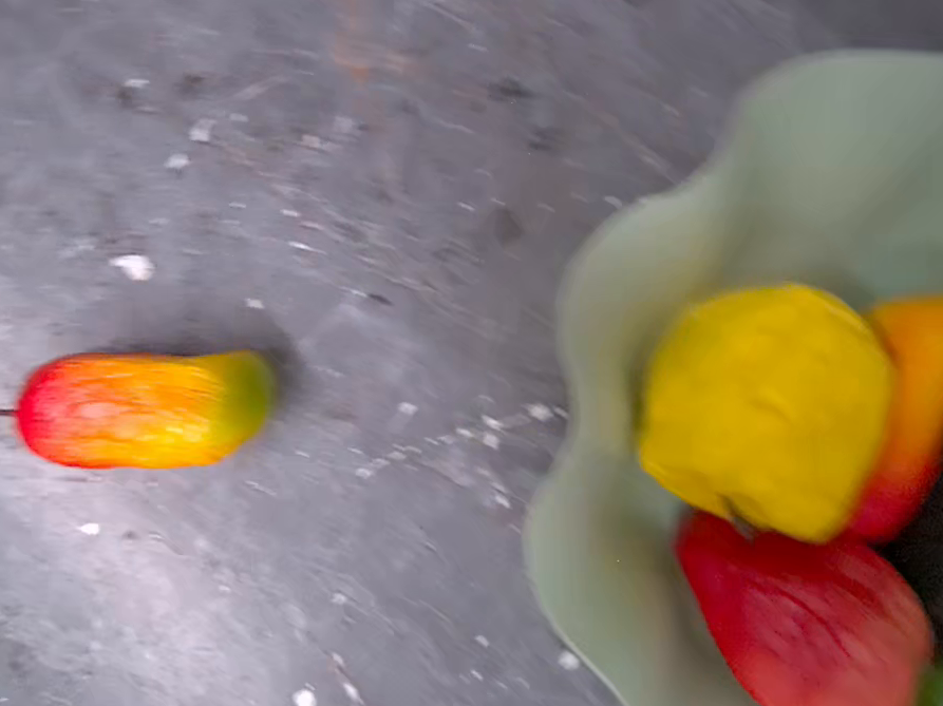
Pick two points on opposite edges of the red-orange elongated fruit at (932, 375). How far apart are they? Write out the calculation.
True span: about 6.1 cm
Edge pixels: (918, 510), (941, 295)
Span in pixels = sqrt((941 - 918)^2 + (510 - 295)^2) = 216 px
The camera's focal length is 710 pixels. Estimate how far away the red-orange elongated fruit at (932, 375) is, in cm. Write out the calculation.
Depth = focal length * true span / span in pixels = 710 * 6.1 / 216 = 20.1 cm
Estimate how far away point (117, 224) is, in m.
0.26
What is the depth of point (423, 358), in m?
0.25
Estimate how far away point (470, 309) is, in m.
0.25
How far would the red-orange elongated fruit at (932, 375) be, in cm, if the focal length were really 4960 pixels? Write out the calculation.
Depth = focal length * true span / span in pixels = 4960 * 6.1 / 216 = 140.1 cm
